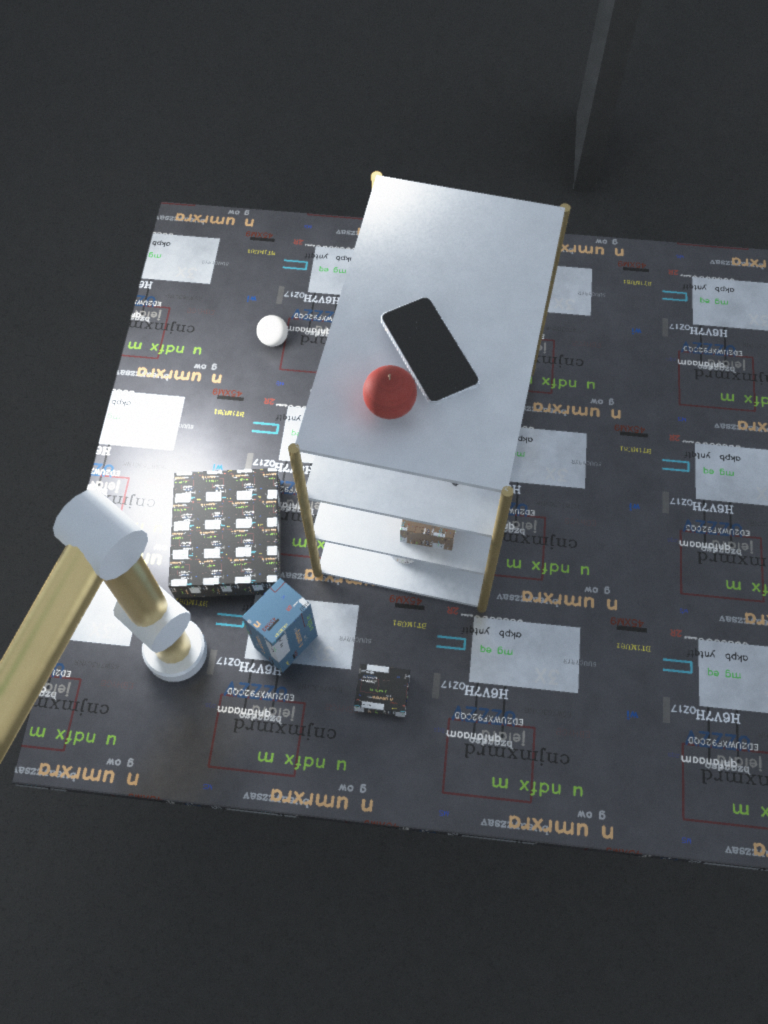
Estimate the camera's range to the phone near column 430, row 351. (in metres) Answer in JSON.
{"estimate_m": 1.39}
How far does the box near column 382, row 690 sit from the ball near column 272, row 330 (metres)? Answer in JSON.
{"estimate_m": 0.70}
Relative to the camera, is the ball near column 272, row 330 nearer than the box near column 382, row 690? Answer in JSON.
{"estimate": false}
